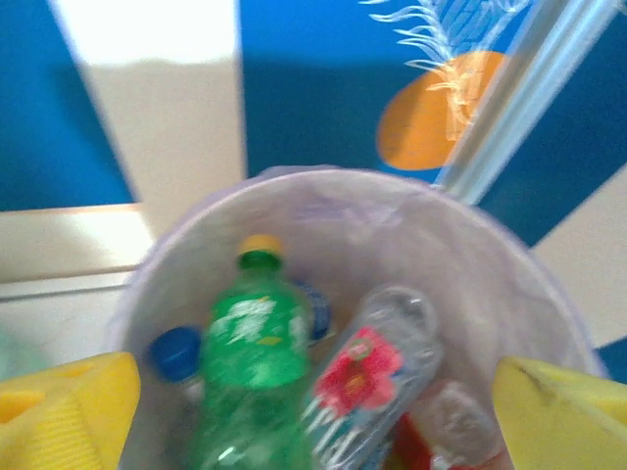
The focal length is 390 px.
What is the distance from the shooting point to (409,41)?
334mm

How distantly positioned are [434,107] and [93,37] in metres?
0.31

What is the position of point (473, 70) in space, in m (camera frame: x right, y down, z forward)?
(0.157, -0.160, 0.370)

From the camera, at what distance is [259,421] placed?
0.18 m

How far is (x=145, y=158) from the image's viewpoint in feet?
1.28

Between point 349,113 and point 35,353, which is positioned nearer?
point 349,113

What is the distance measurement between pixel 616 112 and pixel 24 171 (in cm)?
53.6

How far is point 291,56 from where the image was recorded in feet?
1.07

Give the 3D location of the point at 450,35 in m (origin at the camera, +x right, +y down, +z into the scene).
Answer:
(0.121, -0.175, 0.335)

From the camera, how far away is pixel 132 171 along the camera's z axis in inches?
15.93

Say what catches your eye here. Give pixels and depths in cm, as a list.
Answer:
- liner [411,236]: 30.8 cm

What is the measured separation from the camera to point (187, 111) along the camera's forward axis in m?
0.35

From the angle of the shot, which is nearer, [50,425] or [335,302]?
[50,425]

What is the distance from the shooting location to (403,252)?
1.063ft

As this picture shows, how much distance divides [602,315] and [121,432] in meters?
0.38

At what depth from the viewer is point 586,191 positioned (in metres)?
0.34

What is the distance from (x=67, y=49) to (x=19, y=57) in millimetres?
36

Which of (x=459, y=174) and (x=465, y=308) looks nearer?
(x=465, y=308)
